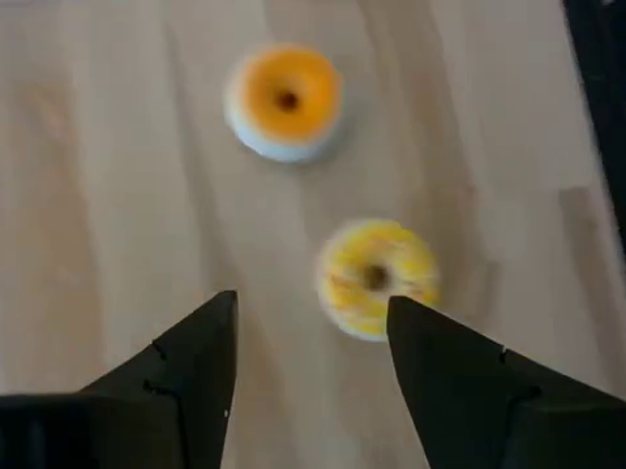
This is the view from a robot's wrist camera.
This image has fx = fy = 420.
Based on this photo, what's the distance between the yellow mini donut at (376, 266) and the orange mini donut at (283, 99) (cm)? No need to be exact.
8
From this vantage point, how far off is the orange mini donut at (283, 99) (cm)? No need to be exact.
17
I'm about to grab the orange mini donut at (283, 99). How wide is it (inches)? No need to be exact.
2
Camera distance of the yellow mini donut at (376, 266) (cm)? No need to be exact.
17
